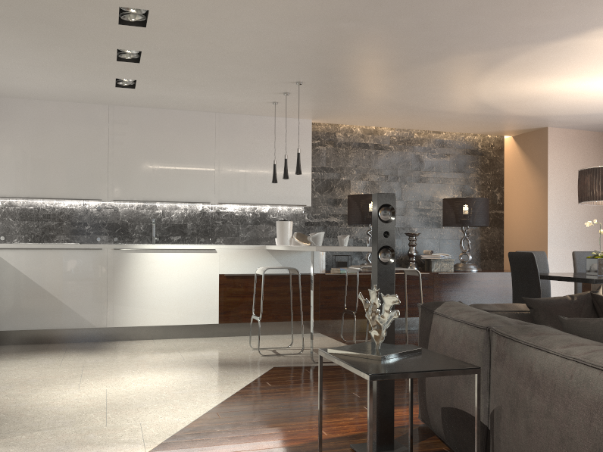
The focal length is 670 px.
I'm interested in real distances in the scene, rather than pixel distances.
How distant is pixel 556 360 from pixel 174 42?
3.80 meters

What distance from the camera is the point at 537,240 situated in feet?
27.3

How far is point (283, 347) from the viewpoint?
657 cm

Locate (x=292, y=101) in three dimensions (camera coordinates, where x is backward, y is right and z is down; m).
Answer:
(-6.94, -0.08, -1.29)

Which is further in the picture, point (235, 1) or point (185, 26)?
point (185, 26)

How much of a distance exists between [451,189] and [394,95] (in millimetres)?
2637

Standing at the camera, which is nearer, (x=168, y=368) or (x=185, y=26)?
(x=185, y=26)

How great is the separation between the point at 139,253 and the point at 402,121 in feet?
11.2

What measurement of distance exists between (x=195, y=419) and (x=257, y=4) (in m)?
2.53

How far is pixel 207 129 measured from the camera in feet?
25.0

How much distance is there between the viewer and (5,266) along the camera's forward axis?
6.69 metres

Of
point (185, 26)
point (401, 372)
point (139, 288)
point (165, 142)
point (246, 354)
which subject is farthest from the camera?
point (165, 142)

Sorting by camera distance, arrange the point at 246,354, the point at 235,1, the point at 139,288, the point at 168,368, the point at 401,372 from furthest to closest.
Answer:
the point at 139,288
the point at 246,354
the point at 168,368
the point at 235,1
the point at 401,372

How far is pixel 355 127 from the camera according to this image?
8.47 metres

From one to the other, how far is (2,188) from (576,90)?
19.0ft

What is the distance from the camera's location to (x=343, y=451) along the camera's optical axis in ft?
10.7

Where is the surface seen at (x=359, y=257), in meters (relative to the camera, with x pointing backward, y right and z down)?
(-8.45, 0.74, 0.41)

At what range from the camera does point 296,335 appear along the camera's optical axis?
7.44 m

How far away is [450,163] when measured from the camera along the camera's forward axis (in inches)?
348

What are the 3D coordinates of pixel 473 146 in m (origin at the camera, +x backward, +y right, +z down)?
(-8.94, 2.34, -1.08)

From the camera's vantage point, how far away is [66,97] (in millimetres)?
6983

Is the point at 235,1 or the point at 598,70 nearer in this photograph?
the point at 235,1

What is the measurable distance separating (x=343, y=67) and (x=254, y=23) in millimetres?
1243
